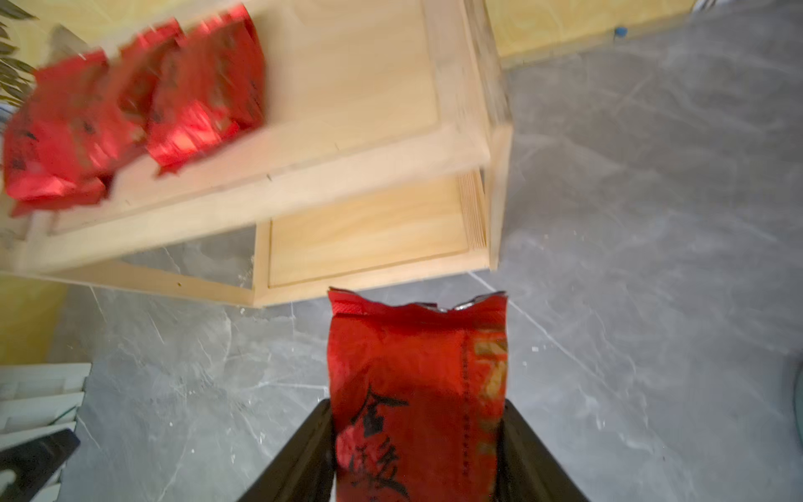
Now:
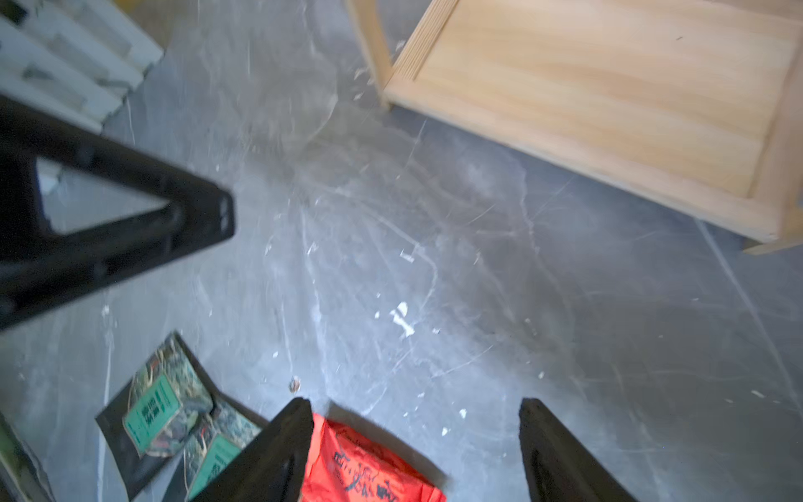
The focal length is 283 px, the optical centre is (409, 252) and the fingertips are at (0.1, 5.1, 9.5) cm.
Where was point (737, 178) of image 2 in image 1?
[459, 240]
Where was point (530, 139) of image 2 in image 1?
[348, 286]
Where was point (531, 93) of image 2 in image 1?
[338, 254]
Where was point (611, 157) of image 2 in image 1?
[395, 268]
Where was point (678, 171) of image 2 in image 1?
[430, 255]
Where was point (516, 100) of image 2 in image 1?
[331, 263]
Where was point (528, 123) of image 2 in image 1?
[343, 276]
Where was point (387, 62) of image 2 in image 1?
[244, 292]
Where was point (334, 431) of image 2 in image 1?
out of view
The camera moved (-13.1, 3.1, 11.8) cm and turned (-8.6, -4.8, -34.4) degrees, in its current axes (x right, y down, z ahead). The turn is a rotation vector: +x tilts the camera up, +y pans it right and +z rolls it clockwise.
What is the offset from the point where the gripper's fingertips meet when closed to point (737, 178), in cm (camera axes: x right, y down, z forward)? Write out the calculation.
Match in image 1: (459, 240)
Lens distortion: small
Without the rotation = (459, 240) rotated by (8.6, 4.8, 34.4) degrees = (494, 237)
Disparity in x = 494 - 737 = -243 px
Pixels from centre = 494 - 409 = 85 px
Depth = (focal length · move right - pixels from centre · move ahead) / disparity = (283 · (-13.1) - 85 · 11.8) / (-243) = (-3707.3 - 1003) / (-243) = -4710.3 / (-243) = 19.4 cm
Right of the camera ≈ 22.6 cm
Down from the camera ≈ -4.8 cm
From the fingertips = (right, down, depth) - fingertips = (22.6, -4.8, 19.4) - (0.1, 5.1, 9.5) = (22.5, -9.9, 9.9) cm
If I closed now, would that point be between the fingertips? no
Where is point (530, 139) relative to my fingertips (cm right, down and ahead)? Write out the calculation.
Match in image 1: (348, 286)
Lens distortion: small
Without the rotation = (348, 286) rotated by (8.6, 4.8, 34.4) degrees = (375, 213)
Disparity in x = 375 - 530 = -155 px
Pixels from centre = 375 - 409 = -34 px
Depth = (focal length · move right - pixels from centre · move ahead) / disparity = (283 · (-13.1) - (-34) · 11.8) / (-155) = (-3707.3 - (-401.2)) / (-155) = -3306.1 / (-155) = 21.3 cm
Right of the camera ≈ 9.2 cm
Down from the camera ≈ -8.0 cm
From the fingertips = (right, down, depth) - fingertips = (9.2, -8.0, 21.3) - (0.1, 5.1, 9.5) = (9.1, -13.1, 11.8) cm
If I closed now, would that point be between the fingertips? no
